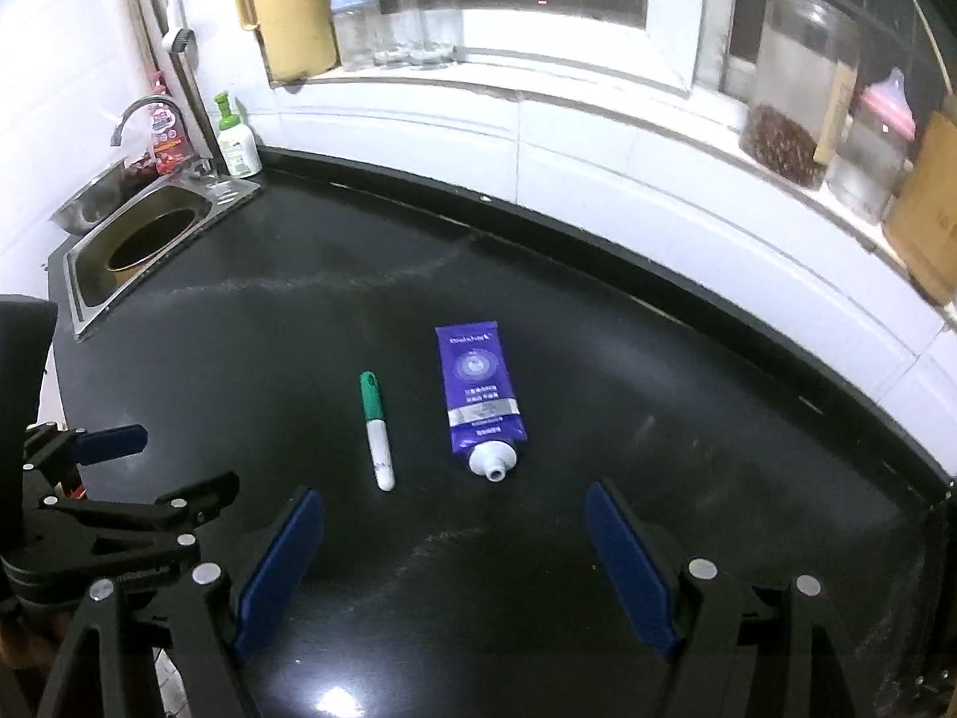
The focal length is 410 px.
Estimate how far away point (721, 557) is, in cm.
22.6
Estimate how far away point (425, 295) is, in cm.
38.4
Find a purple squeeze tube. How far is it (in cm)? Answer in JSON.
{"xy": [485, 421], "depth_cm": 28.7}
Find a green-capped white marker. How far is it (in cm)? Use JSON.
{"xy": [368, 383], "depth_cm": 31.6}
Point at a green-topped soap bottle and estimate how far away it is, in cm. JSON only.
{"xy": [236, 141], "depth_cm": 54.9}
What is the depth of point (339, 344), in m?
0.35
